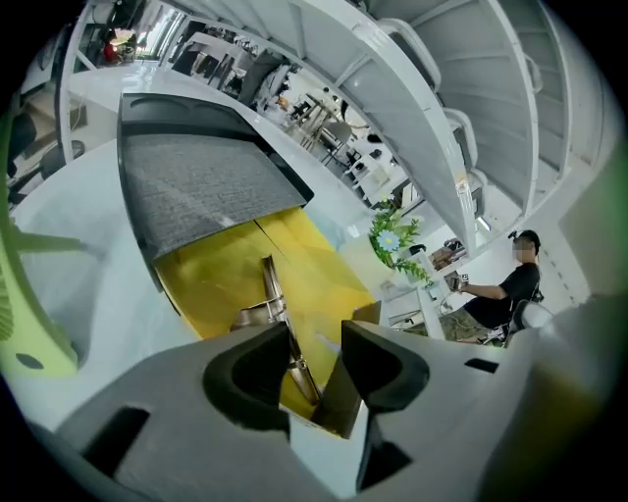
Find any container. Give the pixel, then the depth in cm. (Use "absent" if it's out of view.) (211, 276), 12.5cm
